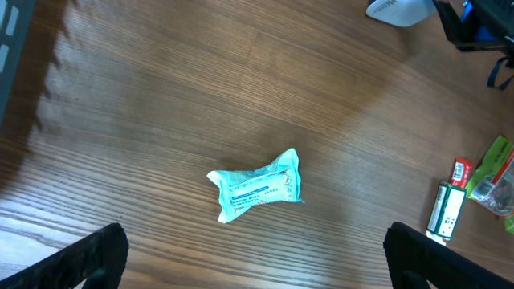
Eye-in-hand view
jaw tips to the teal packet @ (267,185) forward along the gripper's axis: 208mm
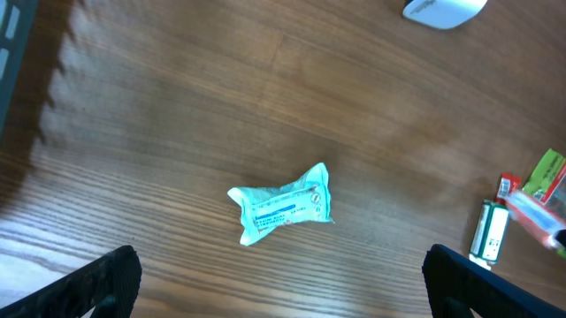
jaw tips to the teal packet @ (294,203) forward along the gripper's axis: 209mm
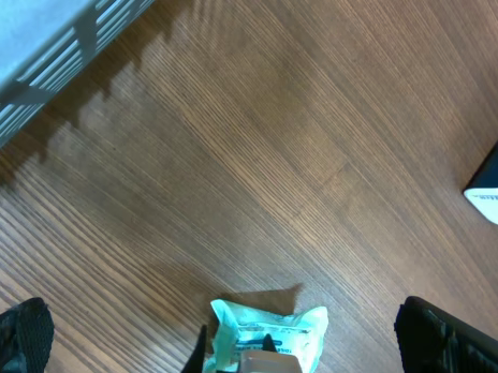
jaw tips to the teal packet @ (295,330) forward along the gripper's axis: 186mm
